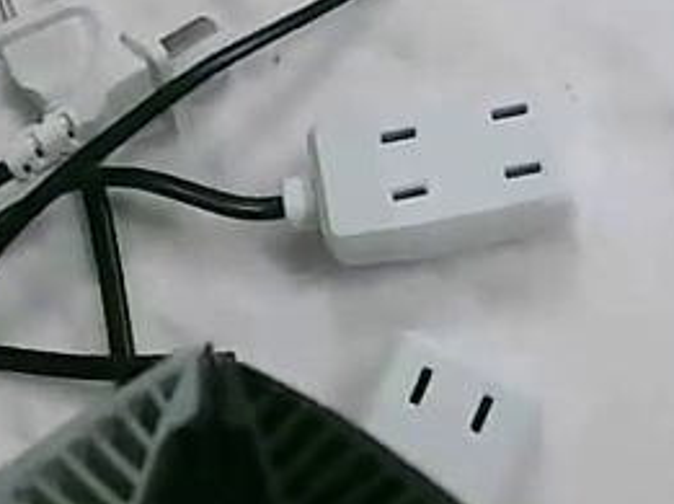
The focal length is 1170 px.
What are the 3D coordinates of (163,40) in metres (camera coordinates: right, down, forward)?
(-0.035, -0.043, 0.233)

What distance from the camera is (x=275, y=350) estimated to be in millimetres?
225

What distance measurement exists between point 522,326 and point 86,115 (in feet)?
0.315

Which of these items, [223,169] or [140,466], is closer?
[140,466]

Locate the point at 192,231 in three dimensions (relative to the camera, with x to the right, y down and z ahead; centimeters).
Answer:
(-2.8, -0.4, 23.0)

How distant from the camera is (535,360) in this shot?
21.7 cm

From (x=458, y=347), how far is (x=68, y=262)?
79mm

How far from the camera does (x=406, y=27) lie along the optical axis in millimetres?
228

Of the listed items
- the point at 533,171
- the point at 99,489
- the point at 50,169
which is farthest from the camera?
the point at 50,169

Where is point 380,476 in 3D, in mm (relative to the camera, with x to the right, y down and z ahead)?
(4, 20, 108)

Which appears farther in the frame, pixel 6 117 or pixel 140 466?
pixel 6 117

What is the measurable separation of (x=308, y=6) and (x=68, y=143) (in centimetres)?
5.6

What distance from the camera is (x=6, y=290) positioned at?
235 millimetres

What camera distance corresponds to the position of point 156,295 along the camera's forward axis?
0.230 meters

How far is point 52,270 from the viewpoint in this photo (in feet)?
0.768

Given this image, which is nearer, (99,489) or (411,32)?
(99,489)

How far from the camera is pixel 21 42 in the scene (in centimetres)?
24.0

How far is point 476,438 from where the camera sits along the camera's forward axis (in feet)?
0.705

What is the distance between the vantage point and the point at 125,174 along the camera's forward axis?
8.87 inches

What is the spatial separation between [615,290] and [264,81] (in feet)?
0.254

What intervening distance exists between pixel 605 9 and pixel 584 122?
0.074 feet

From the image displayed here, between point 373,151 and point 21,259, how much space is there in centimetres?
7.5

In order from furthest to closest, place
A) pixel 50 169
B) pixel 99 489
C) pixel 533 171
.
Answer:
pixel 50 169 → pixel 533 171 → pixel 99 489
